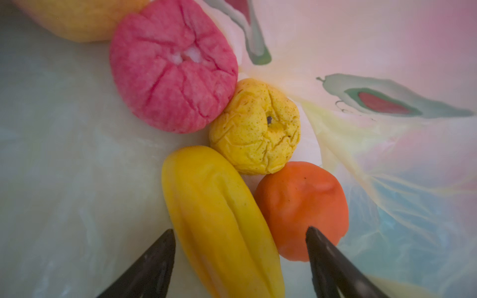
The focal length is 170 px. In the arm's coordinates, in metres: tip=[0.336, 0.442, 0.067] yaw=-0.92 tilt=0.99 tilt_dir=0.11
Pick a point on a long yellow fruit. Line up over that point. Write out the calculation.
Long yellow fruit: pixel (221, 228)
Going straight down, the gripper lands at: (240, 239)
Gap right in the picture ≈ -0.015 m
Gap up in the picture ≈ 0.007 m
Picture right, in the arm's axes = (cos(yaw), sin(yaw)) = (cos(-0.92), sin(-0.92)) = (0.606, -0.796)
Picture up, in the arm's axes = (-sin(yaw), cos(yaw)) = (0.796, 0.606)
Move = gap right × picture right + gap up × picture up = -0.015 × (0.606, -0.796) + 0.007 × (0.796, 0.606) = (-0.004, 0.016) m
Target = tip + move = (0.336, 0.442) + (-0.004, 0.016) = (0.332, 0.458) m
Distance to move = √((-0.004)² + 0.016²) = 0.016 m
Lined up before the move (within 0.02 m)? 0.016 < 0.02, so yes
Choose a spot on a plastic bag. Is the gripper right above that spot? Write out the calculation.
Plastic bag: pixel (83, 211)
Going straight down, the gripper lands at: (240, 239)
Gap right in the picture ≈ -0.074 m
Gap up in the picture ≈ 0.012 m
Picture right, in the arm's axes = (cos(yaw), sin(yaw)) = (cos(-0.92), sin(-0.92)) = (0.606, -0.796)
Picture up, in the arm's axes = (-sin(yaw), cos(yaw)) = (0.796, 0.606)
Move = gap right × picture right + gap up × picture up = -0.074 × (0.606, -0.796) + 0.012 × (0.796, 0.606) = (-0.035, 0.066) m
Target = tip + move = (0.336, 0.442) + (-0.035, 0.066) = (0.301, 0.508) m
Distance to move = √((-0.035)² + 0.066²) = 0.075 m
Lined up (within 0.02 m)? 0.075 ≥ 0.02, so no
